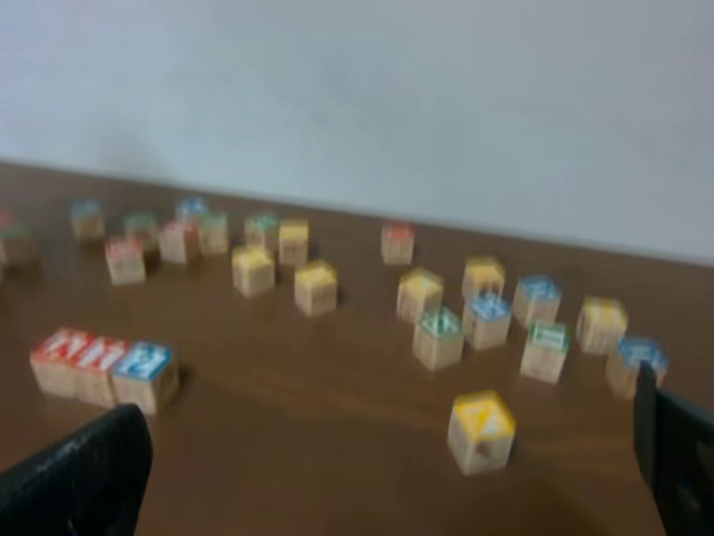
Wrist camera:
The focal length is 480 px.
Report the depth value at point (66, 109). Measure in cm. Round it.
70 centimetres.

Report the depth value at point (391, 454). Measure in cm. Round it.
31 centimetres.

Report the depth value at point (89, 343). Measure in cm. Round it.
35 centimetres.

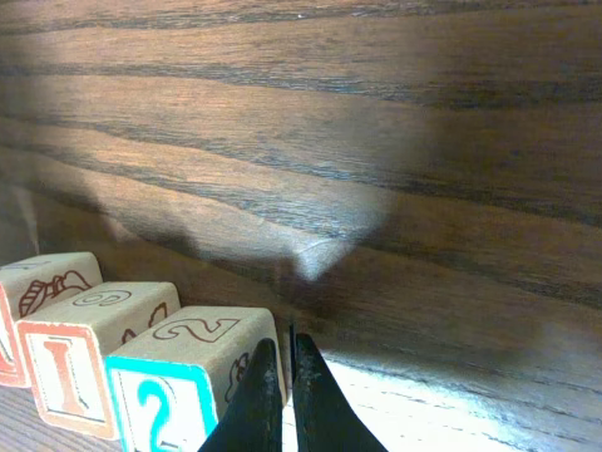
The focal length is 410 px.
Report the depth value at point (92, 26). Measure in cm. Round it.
11 centimetres.

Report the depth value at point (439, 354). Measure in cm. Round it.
9 centimetres.

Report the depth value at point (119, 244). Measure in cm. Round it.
12 centimetres.

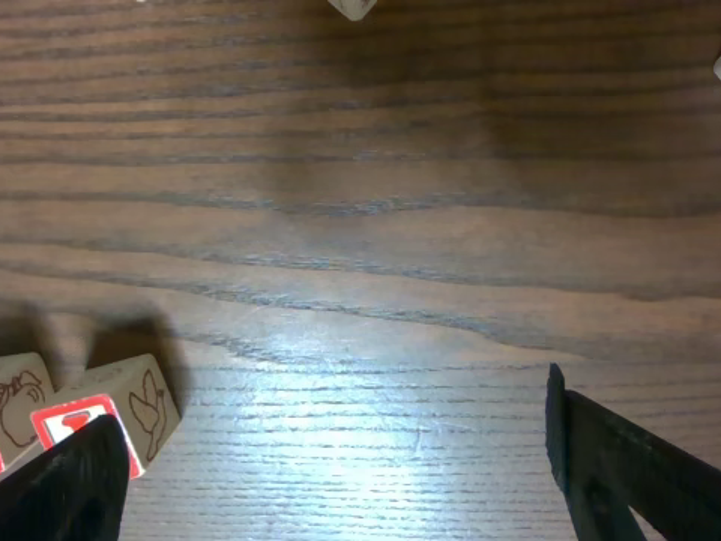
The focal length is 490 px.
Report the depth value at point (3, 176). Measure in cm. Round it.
16 centimetres.

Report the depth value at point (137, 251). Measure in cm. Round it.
16 centimetres.

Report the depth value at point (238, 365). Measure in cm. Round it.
17 centimetres.

